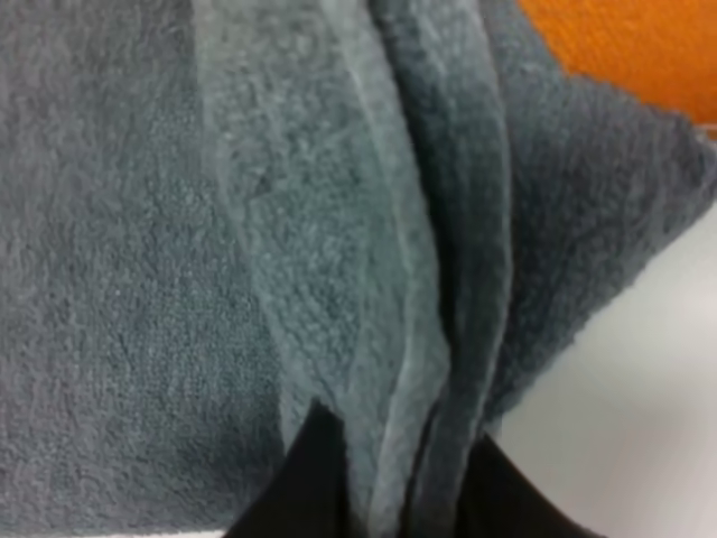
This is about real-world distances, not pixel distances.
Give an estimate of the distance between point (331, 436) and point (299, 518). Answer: 2.0 centimeters
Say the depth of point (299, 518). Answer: 8.0 centimeters
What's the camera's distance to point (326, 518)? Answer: 8.0 centimeters
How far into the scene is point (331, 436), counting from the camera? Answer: 10.0 centimeters
